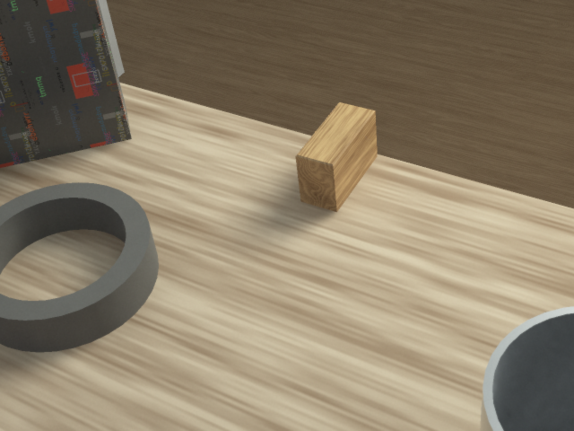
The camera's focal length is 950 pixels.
[request] How far away from the viewer does the point at column 476, row 387 sit?
[reply] 42.8 cm
[request] Range to the mug at column 569, row 371?
[reply] 35.2 cm
[request] Camera-to-point at column 8, row 89 range?
[reply] 54.8 cm
[request] What is the depth value of the point at column 344, row 143?
[reply] 51.2 cm
[request] Depth of the block at column 336, row 156 from the viewer?
[reply] 50.4 cm
[request] What's the camera's distance to the point at column 482, row 245?
[reply] 49.3 cm
